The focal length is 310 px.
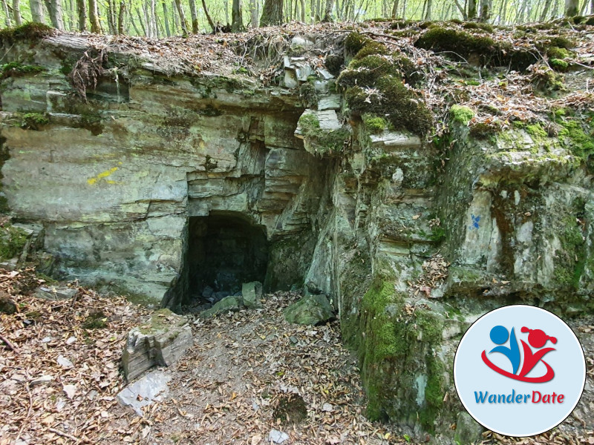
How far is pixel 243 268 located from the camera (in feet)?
36.1

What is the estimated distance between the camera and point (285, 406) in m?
4.27

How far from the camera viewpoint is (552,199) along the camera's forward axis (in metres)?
3.85

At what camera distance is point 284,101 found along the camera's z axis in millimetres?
7066

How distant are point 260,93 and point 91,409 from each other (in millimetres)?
6325

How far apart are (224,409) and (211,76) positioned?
620 cm

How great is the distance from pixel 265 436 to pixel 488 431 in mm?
2521

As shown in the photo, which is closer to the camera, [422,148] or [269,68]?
[422,148]

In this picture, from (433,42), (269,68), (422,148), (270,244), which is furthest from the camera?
(270,244)

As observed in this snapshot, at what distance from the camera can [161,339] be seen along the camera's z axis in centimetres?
490

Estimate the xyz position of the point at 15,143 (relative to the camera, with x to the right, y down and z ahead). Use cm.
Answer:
(-570, -160, 636)

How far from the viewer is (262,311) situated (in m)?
6.69

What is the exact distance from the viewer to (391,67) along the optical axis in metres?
5.15

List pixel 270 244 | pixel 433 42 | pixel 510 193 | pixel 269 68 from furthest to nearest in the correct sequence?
pixel 270 244, pixel 269 68, pixel 433 42, pixel 510 193

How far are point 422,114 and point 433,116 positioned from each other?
0.18m

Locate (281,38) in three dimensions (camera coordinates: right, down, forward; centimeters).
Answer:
(-35, -427, 731)

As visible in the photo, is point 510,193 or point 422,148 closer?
point 510,193

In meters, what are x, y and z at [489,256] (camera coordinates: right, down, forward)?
(2.42, 0.43, 3.95)

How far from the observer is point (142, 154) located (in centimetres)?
699

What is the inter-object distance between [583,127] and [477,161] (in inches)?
62.1

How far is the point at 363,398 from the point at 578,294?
9.74ft

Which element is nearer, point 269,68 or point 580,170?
point 580,170

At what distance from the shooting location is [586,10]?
1922cm
